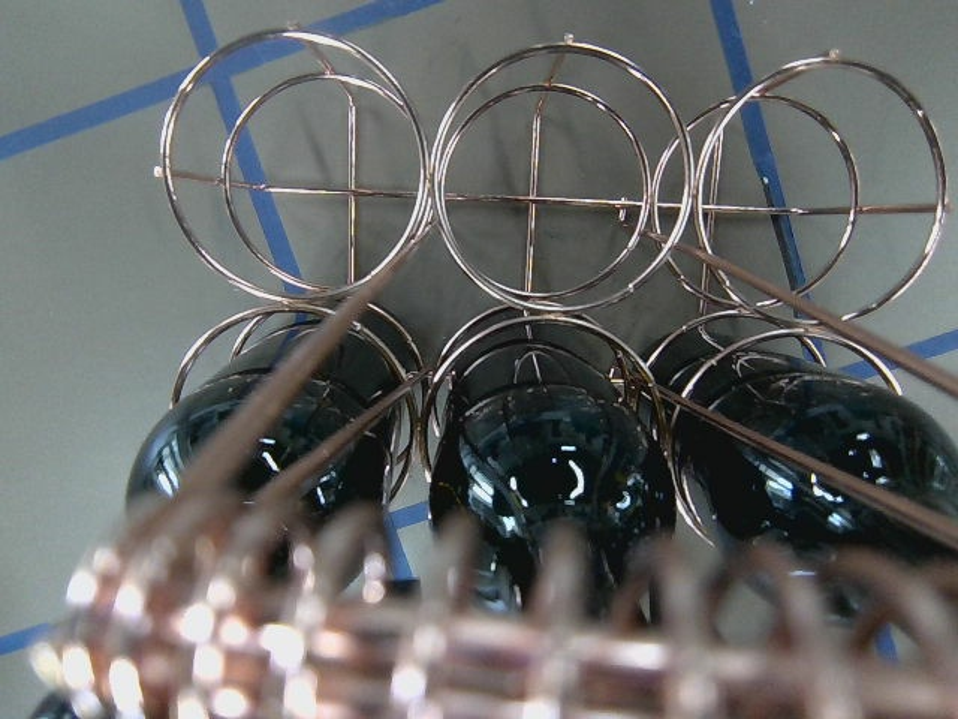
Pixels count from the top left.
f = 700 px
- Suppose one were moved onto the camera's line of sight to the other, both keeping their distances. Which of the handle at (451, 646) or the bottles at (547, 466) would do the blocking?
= the handle
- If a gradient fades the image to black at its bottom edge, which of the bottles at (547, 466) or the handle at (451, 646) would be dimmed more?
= the handle
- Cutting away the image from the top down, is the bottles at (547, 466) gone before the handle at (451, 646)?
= yes
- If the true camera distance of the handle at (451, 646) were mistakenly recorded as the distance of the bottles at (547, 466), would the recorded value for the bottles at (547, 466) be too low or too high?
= too low
